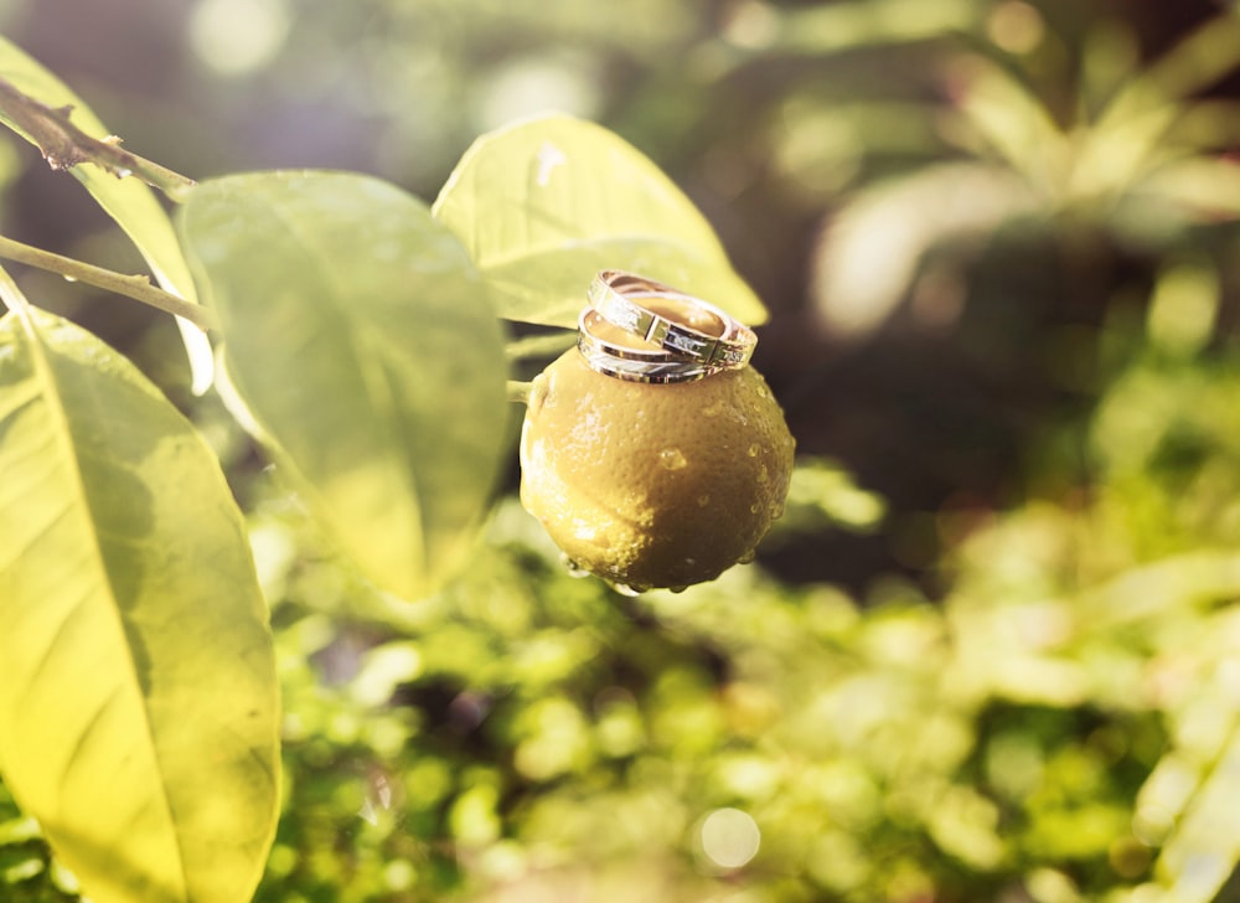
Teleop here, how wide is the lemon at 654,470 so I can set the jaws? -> 3.2 cm
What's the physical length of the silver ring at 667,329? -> 2.2 cm
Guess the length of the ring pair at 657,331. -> 2.2 cm
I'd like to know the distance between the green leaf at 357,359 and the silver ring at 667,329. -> 4.4 cm
